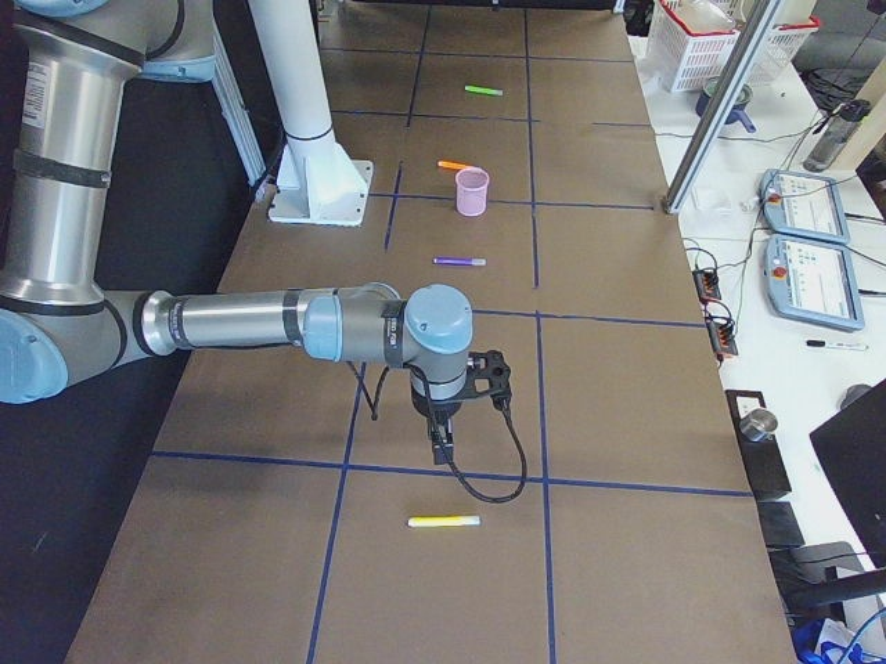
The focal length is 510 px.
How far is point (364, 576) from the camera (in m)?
0.911
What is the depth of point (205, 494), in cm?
99.2
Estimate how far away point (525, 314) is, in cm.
123.8
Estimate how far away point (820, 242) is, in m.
1.480
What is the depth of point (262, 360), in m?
1.165
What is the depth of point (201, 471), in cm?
101.6
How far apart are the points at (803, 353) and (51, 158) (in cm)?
155.0
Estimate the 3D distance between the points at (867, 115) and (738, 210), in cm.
46.5
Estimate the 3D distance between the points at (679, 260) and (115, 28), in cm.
126.5
